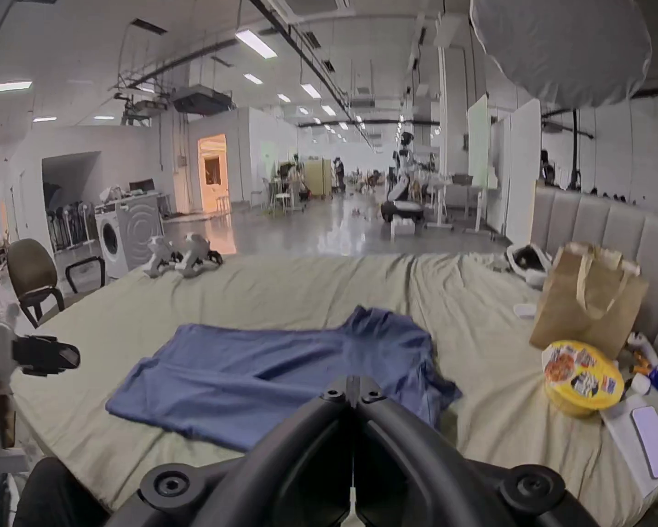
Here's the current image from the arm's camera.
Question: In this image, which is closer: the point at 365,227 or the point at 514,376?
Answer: the point at 514,376

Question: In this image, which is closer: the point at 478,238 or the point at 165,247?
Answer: the point at 165,247

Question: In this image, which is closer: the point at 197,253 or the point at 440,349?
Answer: the point at 440,349

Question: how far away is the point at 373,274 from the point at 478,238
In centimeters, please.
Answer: 305.0 cm

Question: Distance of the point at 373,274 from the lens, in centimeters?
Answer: 93.3 cm

